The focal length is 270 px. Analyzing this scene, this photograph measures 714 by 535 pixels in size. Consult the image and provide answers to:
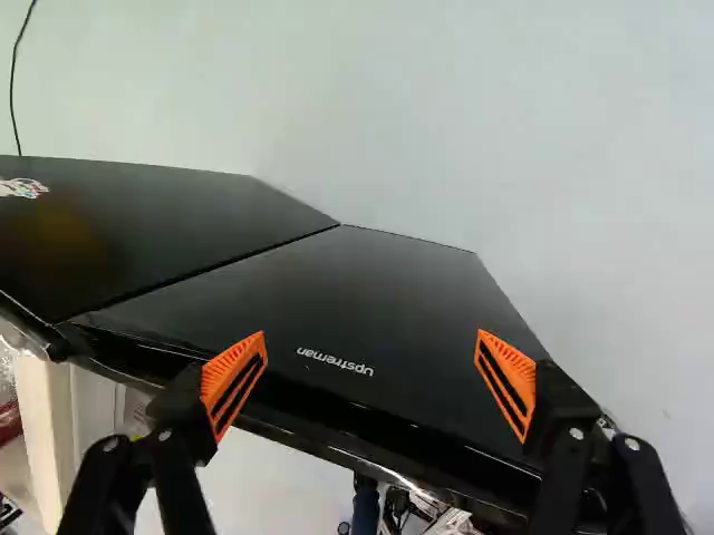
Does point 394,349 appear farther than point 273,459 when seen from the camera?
No

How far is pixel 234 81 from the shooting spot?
0.900m

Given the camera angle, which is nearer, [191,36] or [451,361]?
[451,361]

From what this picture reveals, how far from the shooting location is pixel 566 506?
0.081m

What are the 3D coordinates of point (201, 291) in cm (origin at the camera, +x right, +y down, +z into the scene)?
(-19.3, 1.3, 30.6)

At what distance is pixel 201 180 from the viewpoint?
69.0cm

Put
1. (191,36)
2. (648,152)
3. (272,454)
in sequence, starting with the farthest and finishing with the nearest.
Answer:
(272,454)
(191,36)
(648,152)

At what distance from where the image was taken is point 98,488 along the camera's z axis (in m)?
0.084

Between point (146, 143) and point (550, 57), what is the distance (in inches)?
55.78

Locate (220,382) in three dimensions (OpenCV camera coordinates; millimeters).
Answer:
(-72, 50, 129)

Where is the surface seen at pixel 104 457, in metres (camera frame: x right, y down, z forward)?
(-0.097, 0.065, 0.094)

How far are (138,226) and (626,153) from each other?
3.720ft

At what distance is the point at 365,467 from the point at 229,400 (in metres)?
0.104

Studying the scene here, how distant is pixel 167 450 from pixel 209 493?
7.125ft

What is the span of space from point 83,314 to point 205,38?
1.112 m

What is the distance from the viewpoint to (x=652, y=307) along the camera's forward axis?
812 mm

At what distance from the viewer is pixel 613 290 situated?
2.701ft

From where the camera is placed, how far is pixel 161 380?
0.692ft

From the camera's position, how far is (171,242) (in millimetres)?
386

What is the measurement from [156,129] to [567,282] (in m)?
1.582

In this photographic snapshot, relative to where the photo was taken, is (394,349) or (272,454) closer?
(394,349)

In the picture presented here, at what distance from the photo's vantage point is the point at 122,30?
93.2 centimetres

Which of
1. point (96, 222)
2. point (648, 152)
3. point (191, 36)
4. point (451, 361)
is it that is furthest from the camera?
point (191, 36)
